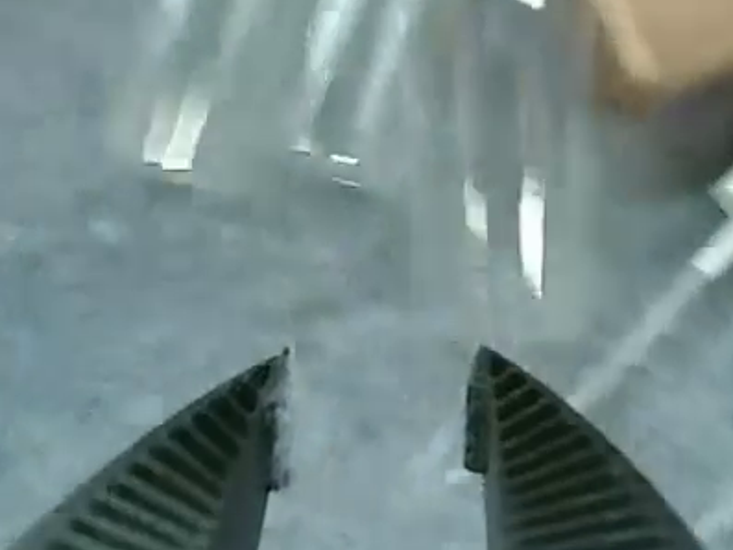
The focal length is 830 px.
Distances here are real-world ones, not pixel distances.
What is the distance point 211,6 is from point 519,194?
105 millimetres

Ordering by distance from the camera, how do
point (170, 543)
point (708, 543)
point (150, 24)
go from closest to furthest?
point (170, 543) < point (708, 543) < point (150, 24)

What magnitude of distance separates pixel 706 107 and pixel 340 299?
4.30 inches

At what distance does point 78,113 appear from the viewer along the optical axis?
0.246 metres

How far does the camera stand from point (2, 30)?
251mm

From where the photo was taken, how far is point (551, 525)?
98 mm

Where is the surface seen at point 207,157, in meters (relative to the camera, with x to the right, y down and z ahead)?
(-0.046, -0.034, 0.240)

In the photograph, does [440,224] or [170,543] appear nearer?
[170,543]

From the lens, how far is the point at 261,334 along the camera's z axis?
0.236 metres

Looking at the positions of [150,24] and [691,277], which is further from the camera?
[150,24]

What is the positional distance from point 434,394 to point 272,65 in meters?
0.104

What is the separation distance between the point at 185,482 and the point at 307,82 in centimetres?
15.9

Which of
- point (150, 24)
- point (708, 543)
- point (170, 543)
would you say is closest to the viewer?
point (170, 543)

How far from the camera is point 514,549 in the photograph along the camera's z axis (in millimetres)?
95

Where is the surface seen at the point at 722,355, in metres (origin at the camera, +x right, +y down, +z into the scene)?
(0.091, 0.020, 0.218)

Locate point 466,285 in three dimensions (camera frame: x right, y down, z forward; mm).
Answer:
(27, 3, 228)

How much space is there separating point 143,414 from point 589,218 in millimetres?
137

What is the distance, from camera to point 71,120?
0.246 m

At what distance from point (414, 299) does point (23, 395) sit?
0.120 meters

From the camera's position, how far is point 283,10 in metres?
0.239

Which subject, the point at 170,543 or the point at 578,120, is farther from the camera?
the point at 578,120

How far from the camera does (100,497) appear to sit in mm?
95

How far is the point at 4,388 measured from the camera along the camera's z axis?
9.74 inches
